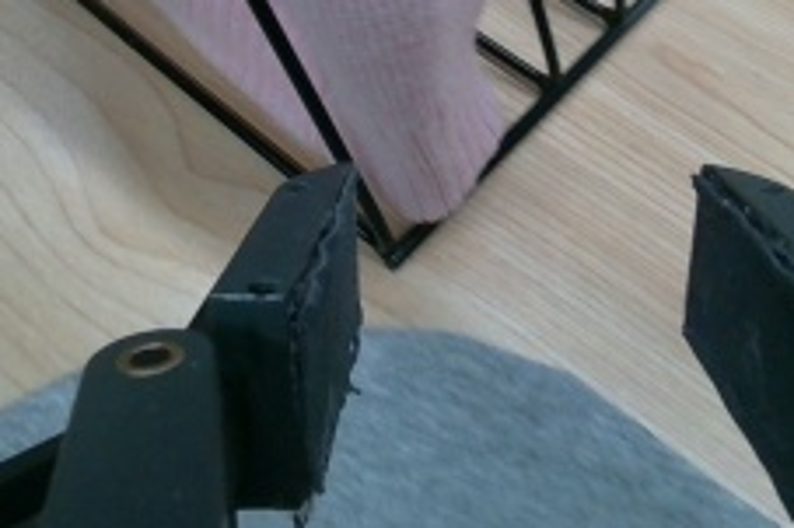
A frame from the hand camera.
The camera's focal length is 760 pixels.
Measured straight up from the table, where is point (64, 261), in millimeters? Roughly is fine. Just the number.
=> 0
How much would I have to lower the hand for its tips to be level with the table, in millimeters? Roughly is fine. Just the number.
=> 64
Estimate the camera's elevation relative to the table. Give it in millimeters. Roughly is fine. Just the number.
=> 164
